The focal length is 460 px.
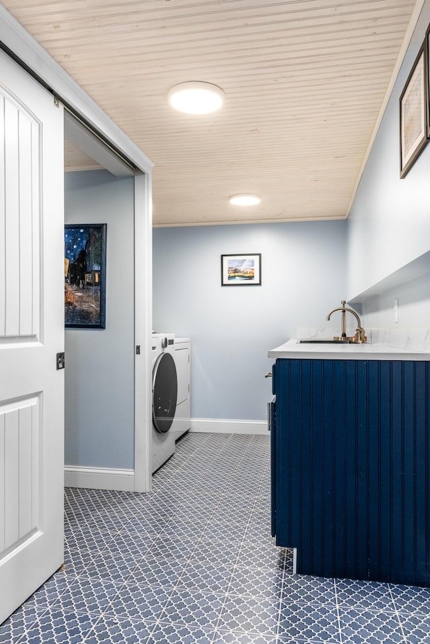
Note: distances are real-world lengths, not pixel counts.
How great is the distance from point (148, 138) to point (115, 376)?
4.84ft

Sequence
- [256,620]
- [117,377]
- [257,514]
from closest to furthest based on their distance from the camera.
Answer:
1. [256,620]
2. [257,514]
3. [117,377]

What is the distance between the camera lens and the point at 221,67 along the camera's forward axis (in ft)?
6.40

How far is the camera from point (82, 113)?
216 cm

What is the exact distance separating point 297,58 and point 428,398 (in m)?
1.46

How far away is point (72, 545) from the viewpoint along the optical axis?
2158mm

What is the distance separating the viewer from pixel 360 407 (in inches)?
74.1

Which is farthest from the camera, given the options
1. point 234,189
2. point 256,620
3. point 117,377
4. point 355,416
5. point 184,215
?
point 184,215

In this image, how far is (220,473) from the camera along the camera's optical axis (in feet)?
10.7

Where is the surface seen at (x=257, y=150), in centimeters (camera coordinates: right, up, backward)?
(27, 107, -289)

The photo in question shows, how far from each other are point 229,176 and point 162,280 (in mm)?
1704

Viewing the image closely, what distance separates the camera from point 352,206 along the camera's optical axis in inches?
153

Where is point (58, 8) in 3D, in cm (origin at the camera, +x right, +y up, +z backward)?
(-54, 108, -160)

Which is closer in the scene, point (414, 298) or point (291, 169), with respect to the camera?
point (414, 298)

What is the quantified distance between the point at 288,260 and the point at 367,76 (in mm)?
2575

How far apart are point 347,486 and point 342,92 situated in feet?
5.80

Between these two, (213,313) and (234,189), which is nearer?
(234,189)

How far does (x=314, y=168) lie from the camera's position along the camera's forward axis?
10.5 ft

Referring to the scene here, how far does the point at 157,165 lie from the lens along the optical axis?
3.15 m

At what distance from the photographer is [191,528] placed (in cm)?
234

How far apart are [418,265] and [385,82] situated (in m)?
0.88

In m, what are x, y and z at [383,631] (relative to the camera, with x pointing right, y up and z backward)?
(0.56, -1.03, -1.53)

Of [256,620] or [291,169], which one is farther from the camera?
[291,169]
